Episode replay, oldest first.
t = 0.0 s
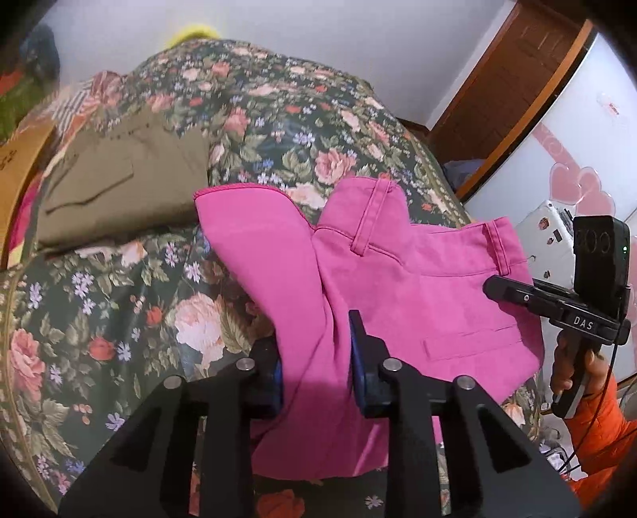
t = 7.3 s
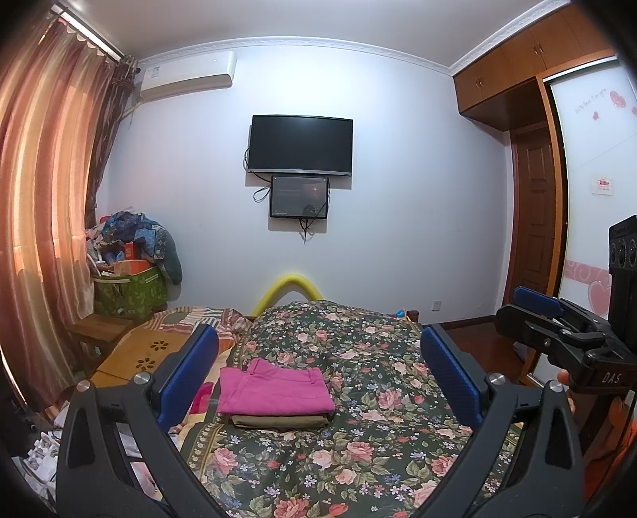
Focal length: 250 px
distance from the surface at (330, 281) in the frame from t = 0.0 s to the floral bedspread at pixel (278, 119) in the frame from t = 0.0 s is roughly 10.9 inches
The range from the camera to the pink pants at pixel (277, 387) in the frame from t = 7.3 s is 20.1 inches.
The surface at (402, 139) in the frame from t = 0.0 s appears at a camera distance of 17.0 inches.
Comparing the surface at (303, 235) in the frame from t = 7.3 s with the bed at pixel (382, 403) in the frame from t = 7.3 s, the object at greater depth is the surface at (303, 235) in the frame from t = 7.3 s.
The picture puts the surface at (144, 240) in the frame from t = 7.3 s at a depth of 52.7 inches.
